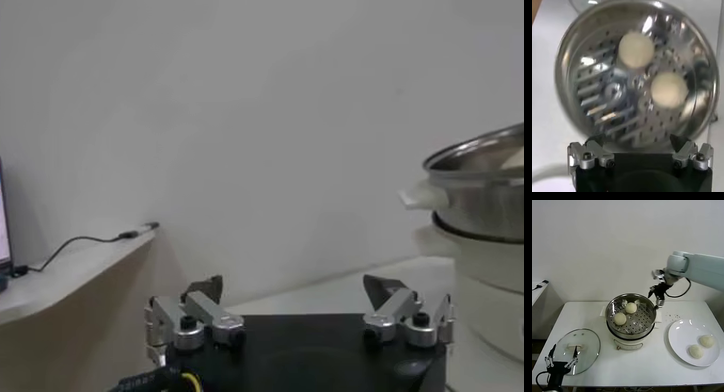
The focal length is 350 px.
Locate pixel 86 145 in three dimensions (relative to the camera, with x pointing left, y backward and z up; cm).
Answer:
(37.6, -76.7, 10.9)

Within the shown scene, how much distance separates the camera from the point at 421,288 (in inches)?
23.25

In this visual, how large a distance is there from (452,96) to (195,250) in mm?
605

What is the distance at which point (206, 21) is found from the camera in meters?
0.696

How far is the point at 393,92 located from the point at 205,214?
1.487 feet

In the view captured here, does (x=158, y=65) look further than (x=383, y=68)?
Yes

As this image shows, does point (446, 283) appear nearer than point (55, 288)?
No

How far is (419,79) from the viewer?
66.0 cm

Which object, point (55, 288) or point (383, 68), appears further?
point (383, 68)

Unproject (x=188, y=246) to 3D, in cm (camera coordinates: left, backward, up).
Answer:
(16.2, -77.9, -11.2)

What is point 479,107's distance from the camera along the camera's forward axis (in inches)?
25.66

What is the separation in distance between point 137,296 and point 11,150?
0.427 metres

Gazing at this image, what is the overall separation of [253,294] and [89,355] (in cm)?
43.4

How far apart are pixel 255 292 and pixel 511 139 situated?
0.557 metres

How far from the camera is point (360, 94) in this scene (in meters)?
0.680

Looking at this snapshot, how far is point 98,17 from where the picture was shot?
721 millimetres

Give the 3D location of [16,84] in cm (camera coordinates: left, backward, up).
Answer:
(52.3, -76.3, 23.7)

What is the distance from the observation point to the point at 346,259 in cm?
74.1

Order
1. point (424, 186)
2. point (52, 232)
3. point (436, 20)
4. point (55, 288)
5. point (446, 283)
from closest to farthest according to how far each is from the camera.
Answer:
point (424, 186) < point (55, 288) < point (446, 283) < point (436, 20) < point (52, 232)

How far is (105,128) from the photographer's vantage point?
0.756 metres

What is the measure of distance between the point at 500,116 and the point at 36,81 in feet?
3.089

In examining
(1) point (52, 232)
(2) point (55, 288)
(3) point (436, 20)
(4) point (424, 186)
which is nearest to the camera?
(4) point (424, 186)

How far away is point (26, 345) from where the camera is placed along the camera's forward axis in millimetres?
859
